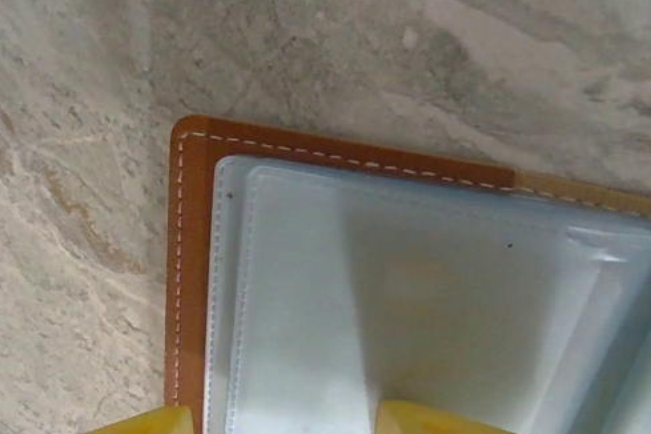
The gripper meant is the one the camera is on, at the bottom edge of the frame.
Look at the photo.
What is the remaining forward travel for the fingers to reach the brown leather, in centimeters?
2.6 cm.
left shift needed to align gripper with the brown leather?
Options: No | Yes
Yes
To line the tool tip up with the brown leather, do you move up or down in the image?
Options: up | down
up
